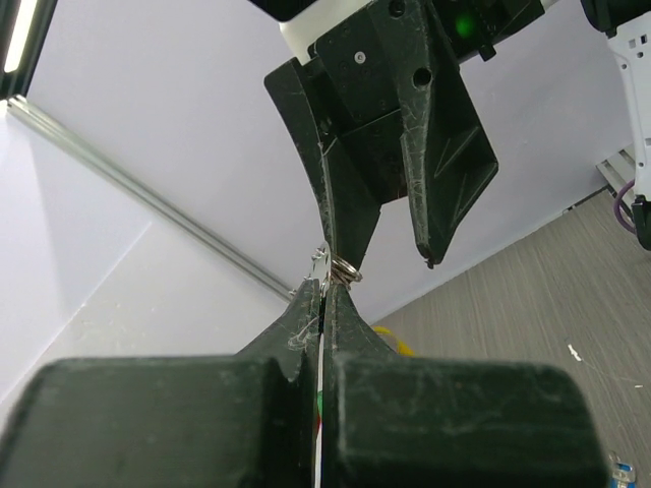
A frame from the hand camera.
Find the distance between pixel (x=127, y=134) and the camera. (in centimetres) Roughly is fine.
84

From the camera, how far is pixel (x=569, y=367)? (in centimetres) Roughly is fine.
56

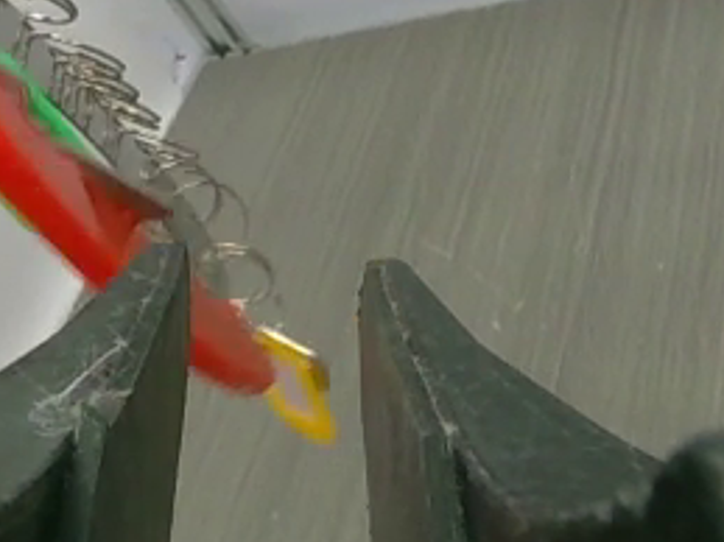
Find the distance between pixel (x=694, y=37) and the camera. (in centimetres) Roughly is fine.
70

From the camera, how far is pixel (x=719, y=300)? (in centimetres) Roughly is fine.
57

